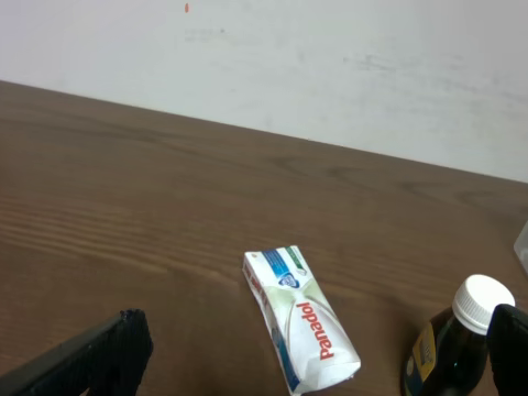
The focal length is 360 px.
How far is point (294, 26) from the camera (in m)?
0.53
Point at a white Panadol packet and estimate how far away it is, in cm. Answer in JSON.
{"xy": [299, 319], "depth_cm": 26.3}
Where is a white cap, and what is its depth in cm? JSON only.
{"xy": [484, 300], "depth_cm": 20.4}
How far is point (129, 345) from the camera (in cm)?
8.6
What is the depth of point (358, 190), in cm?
50.9
